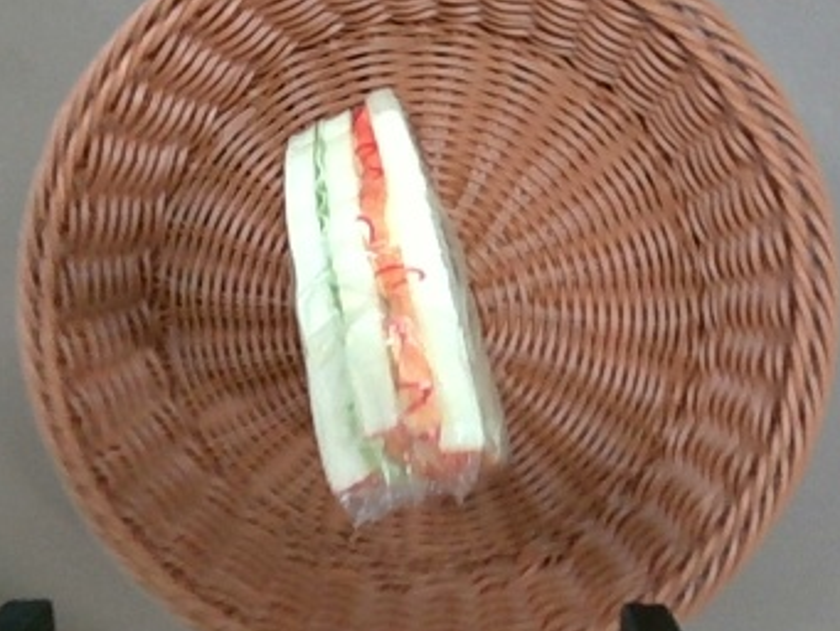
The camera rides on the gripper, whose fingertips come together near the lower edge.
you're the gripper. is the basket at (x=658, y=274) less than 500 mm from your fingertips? Yep.
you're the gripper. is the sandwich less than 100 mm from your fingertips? Nope.
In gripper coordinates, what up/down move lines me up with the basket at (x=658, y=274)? 31 mm up.
